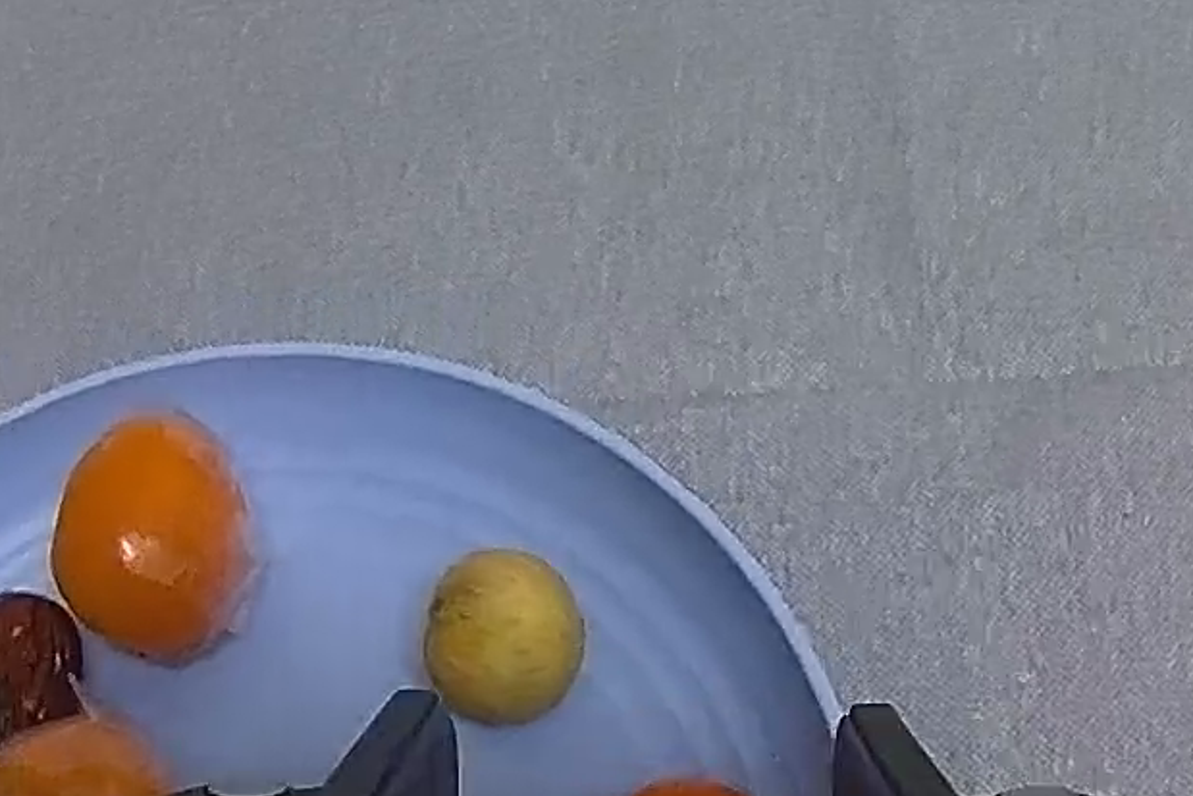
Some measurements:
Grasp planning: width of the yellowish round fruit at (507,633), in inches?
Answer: 1.0 in
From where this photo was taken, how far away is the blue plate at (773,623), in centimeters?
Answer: 21.2 cm
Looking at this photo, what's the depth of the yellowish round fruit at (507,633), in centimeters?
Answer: 21.9 cm
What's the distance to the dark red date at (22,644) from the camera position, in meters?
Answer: 0.228 m
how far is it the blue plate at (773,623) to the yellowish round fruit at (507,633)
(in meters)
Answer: 0.041 m
